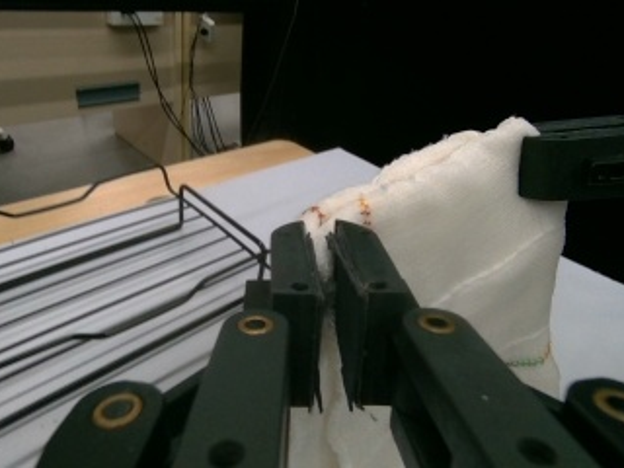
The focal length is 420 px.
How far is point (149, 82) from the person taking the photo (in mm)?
1401

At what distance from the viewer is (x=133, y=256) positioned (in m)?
0.329

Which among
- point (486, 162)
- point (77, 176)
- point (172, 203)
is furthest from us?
point (77, 176)

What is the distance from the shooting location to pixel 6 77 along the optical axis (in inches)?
43.31

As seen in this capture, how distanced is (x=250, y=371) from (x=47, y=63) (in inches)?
56.23

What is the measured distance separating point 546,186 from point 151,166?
176.4 cm

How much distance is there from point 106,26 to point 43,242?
1.172 m

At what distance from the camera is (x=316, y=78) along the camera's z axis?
144.0cm

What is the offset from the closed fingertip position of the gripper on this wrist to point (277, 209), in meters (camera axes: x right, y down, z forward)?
(-0.035, -0.032, 0.311)

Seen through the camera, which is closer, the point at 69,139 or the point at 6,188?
the point at 6,188

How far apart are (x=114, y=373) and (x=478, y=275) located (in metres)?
0.206

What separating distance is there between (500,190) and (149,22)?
1.433 metres

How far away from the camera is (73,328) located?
0.856 feet

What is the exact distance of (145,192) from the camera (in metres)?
0.447

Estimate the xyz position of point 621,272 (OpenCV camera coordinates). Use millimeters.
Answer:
(678, 84, 989)

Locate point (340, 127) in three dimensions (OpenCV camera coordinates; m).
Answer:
(0.092, -0.357, 1.438)

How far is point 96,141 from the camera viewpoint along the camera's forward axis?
1845 mm

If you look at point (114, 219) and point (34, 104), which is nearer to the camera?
point (114, 219)

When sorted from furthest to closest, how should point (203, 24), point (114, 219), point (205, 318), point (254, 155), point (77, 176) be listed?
point (77, 176)
point (203, 24)
point (254, 155)
point (114, 219)
point (205, 318)

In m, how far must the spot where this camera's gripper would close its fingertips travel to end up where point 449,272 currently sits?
0.054

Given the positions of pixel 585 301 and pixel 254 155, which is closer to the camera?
pixel 585 301

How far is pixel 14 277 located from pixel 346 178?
0.351 m

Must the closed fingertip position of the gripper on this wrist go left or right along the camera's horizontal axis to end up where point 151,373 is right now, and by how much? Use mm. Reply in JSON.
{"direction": "left", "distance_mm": 95}

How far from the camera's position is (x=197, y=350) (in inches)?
10.40

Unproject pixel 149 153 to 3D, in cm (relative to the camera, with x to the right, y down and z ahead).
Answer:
(-71.0, -35.3, 178.9)

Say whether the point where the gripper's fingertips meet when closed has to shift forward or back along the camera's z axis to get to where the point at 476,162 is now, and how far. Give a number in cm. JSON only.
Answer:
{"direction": "forward", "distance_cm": 3.7}

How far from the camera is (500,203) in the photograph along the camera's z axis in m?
0.155
